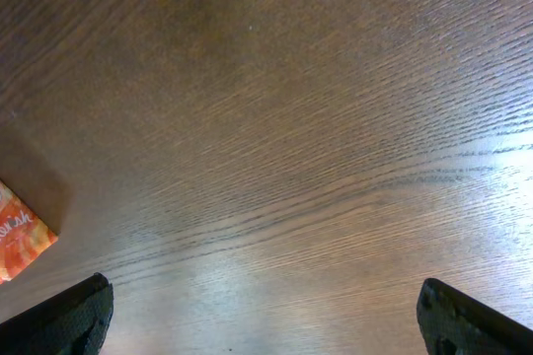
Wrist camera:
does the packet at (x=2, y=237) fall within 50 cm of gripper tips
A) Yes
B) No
A
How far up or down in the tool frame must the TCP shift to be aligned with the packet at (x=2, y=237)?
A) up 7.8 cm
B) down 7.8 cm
B
